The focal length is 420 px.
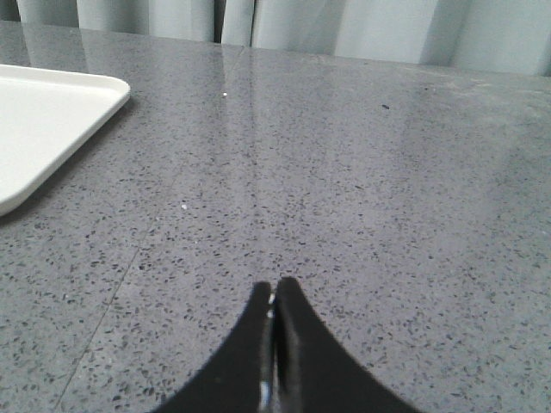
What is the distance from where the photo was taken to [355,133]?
0.364m

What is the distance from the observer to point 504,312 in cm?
20.0

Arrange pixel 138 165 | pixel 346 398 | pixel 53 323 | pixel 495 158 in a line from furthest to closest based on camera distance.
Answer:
pixel 495 158 → pixel 138 165 → pixel 53 323 → pixel 346 398

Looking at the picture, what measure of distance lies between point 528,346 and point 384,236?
8.5cm

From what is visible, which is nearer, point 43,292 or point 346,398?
point 346,398

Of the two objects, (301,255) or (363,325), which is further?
(301,255)

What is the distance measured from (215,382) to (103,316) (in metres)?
0.128

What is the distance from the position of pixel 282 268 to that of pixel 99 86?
26.8 cm

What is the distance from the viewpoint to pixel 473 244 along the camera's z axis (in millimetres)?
244

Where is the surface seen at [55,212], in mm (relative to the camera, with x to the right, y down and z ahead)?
(-119, 9, 234)

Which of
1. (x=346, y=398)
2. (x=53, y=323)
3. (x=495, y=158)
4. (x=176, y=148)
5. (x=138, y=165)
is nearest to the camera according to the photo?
(x=346, y=398)

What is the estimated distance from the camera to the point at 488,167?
1.086 feet

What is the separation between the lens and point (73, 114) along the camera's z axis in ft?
1.109

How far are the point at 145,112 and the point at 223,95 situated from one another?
87mm

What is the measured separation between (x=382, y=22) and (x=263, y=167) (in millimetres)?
390

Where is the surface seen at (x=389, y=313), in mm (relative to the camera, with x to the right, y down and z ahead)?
(53, 53, 194)

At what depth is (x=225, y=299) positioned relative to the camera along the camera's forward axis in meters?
0.192

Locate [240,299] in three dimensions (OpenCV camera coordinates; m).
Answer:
(-0.015, 0.047, 0.193)

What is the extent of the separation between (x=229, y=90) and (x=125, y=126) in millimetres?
130

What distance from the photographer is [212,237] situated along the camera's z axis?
228 millimetres

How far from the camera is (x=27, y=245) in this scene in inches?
8.27

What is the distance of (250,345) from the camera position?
0.264 feet

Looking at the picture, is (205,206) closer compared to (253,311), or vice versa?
(253,311)
